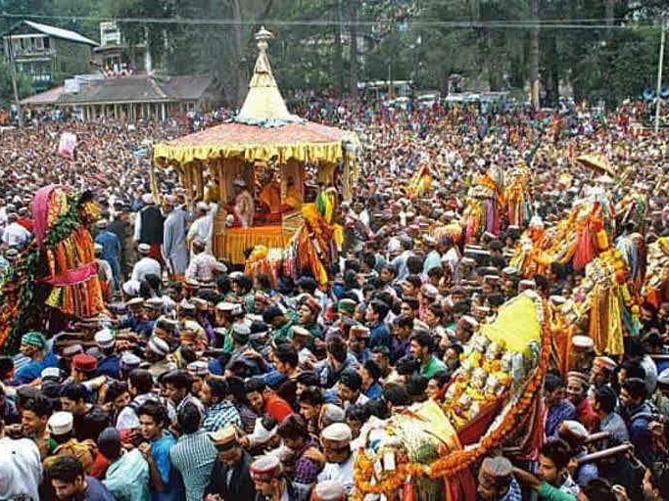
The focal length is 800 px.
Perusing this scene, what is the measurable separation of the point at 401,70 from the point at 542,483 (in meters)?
37.9

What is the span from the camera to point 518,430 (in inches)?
152

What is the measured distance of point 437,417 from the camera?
3.86 m

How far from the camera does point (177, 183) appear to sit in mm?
16314

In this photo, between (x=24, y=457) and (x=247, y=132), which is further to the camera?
(x=247, y=132)

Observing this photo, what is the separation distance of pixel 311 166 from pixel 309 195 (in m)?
1.64

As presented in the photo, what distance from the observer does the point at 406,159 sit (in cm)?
2061

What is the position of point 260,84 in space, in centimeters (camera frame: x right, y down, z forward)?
(-123, -275, 1321)

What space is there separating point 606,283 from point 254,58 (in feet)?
98.2

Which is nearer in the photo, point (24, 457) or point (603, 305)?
point (24, 457)

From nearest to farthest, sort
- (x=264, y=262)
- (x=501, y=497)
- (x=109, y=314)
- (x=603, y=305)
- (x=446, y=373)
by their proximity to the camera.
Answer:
(x=501, y=497) → (x=446, y=373) → (x=603, y=305) → (x=109, y=314) → (x=264, y=262)

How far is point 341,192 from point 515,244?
356 centimetres

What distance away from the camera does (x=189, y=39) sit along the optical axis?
38.0 m

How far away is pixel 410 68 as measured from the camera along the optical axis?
3931 cm

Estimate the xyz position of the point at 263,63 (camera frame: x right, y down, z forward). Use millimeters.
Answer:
(-1192, -3171, 13471)

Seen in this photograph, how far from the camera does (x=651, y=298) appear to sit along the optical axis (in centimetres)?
761

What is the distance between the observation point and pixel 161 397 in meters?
4.89

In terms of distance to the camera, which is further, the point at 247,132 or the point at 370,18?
the point at 370,18

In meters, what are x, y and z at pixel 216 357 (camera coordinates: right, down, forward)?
(-0.87, 0.79, 5.90)

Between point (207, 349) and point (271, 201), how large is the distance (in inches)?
268

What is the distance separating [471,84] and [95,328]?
36381 mm

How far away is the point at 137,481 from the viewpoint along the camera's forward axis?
4.11 metres

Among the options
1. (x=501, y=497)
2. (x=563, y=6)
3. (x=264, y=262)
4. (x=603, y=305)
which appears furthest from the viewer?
(x=563, y=6)
